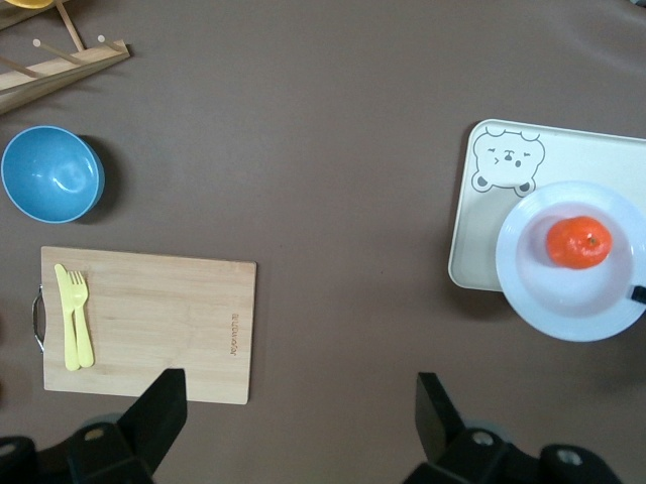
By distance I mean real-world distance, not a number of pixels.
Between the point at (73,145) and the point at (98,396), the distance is 40.5 centimeters.
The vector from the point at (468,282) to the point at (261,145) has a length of 39.5 centimeters.
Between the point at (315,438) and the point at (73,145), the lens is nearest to the point at (73,145).
